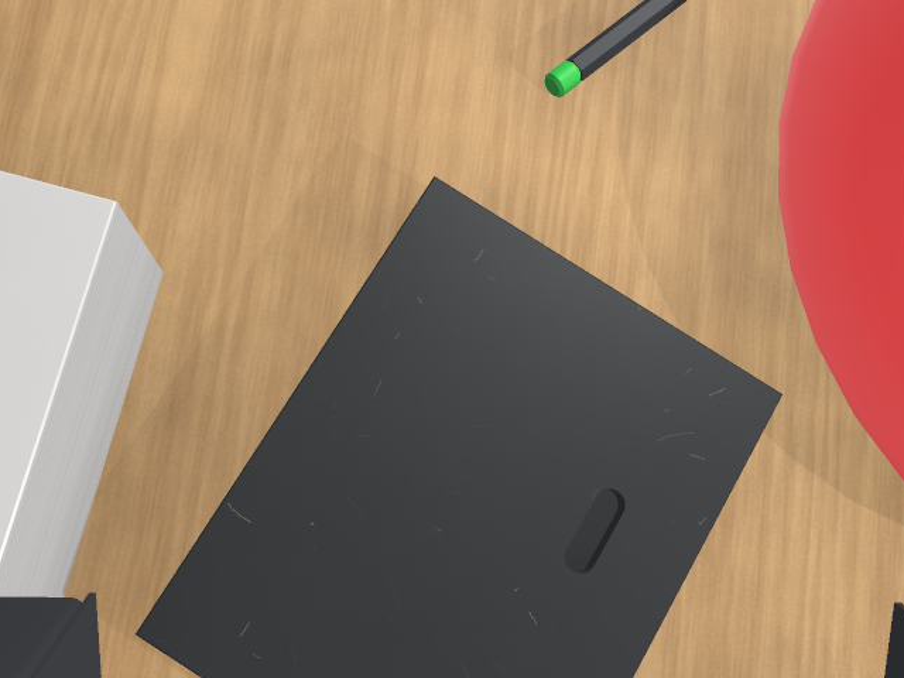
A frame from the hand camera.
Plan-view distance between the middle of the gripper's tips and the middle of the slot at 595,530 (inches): 2
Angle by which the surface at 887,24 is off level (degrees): 25
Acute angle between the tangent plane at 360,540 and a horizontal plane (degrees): 0
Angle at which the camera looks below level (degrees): 76
